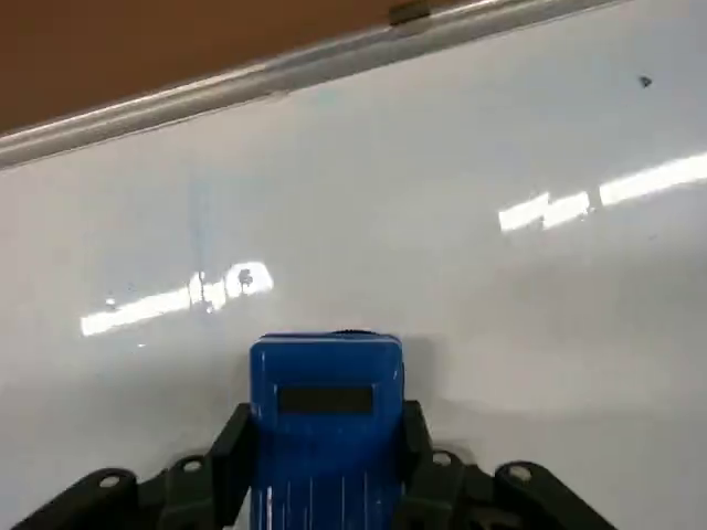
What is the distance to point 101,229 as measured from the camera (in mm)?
196

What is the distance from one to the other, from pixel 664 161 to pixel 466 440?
12.7 cm

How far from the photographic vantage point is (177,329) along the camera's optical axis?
0.186 m

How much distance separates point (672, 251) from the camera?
0.507 feet

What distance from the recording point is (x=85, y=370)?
19.3cm

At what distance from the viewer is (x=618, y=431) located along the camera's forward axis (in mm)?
154

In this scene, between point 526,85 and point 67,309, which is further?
point 67,309

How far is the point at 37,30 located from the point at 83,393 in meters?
0.182

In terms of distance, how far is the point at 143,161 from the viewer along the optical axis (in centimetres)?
19.4

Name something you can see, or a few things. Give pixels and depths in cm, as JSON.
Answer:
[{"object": "whiteboard", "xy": [465, 243], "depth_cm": 16.7}, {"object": "blue eraser", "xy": [326, 415], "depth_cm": 13.5}]

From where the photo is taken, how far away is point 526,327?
0.530ft

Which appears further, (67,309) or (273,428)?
(67,309)

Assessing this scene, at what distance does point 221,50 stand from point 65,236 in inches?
4.48

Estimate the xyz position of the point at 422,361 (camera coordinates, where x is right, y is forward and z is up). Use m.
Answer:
(0.026, 0.167, -0.037)

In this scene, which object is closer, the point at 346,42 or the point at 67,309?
the point at 346,42

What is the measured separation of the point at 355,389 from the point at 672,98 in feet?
0.514

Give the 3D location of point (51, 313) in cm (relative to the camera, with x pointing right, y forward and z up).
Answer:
(-14.2, 19.8, -2.2)

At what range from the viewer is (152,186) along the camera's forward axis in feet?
0.632
